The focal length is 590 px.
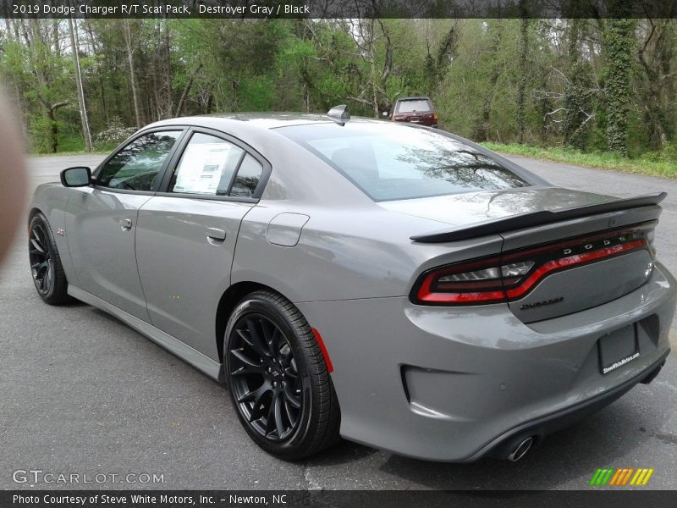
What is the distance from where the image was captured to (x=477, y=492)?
241cm

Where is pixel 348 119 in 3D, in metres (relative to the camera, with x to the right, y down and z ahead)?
(0.06, -0.83, 3.64)

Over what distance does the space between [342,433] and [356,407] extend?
15cm

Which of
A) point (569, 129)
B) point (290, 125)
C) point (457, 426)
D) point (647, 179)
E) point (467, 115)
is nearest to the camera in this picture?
point (457, 426)

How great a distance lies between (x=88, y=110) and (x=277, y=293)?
52233mm

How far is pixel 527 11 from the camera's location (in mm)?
30984

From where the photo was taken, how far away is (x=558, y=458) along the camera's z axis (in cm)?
260

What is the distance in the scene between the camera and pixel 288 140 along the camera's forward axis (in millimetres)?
2986

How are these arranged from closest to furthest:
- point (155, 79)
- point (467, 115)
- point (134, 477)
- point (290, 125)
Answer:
1. point (134, 477)
2. point (290, 125)
3. point (467, 115)
4. point (155, 79)

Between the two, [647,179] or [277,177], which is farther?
[647,179]

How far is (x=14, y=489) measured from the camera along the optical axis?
252 centimetres

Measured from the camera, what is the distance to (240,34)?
1641 inches

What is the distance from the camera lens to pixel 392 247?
219 cm

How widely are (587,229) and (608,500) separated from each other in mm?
1076

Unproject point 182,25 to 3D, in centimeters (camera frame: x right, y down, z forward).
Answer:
(-1161, -1696, 4366)

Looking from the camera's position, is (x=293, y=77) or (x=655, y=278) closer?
(x=655, y=278)

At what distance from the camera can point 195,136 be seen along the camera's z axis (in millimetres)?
3482

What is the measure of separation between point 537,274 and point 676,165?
49.4 feet

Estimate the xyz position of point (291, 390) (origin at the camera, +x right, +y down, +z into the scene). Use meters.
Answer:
(-0.21, 0.61, 2.63)

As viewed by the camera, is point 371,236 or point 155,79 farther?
point 155,79

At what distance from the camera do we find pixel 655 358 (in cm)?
259

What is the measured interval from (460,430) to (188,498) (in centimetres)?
119

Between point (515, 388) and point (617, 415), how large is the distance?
123cm
